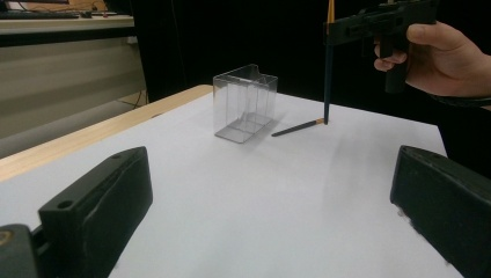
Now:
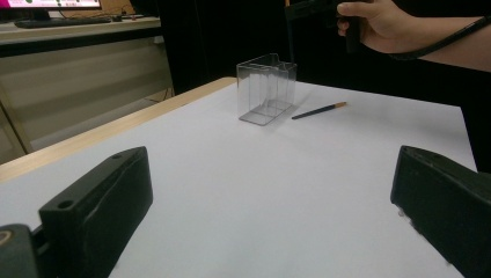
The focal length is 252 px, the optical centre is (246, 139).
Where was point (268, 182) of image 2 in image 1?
[246, 213]
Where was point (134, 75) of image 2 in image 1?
[105, 76]
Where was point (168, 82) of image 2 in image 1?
[142, 85]
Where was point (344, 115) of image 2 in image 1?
[326, 132]
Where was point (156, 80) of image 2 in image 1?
[130, 82]
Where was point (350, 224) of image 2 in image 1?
[338, 266]
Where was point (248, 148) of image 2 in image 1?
[225, 170]
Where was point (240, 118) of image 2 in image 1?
[216, 134]
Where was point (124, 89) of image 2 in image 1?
[93, 91]
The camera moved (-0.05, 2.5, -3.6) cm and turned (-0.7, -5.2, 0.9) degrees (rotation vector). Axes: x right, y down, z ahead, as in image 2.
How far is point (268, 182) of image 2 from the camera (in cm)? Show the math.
Same point in image 1: (246, 213)
Lens distortion: small
Corrected for the turn = (246, 213) rotated by (0.7, 5.2, -0.9) degrees = (270, 210)
Parallax in y = 210 − 182 = 28 px
Pixels from centre = 210 − 139 = 71 px
Depth = (focal length × move down − pixels from centre × move ahead) ÷ parallax = (252 × 2.5 − 71 × (-3.6)) ÷ 28 = (630 − (-255.6)) ÷ 28 = 885.6 ÷ 28 = 31.6 cm
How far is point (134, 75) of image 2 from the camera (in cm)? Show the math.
Same point in image 1: (105, 76)
Lens distortion: small
Corrected for the turn = (105, 76) rotated by (0.7, 5.2, -0.9) degrees = (132, 78)
Parallax in y = 78 − 75 = 3 px, too small to triangulate
Depth by eye ≈ 169.8 cm
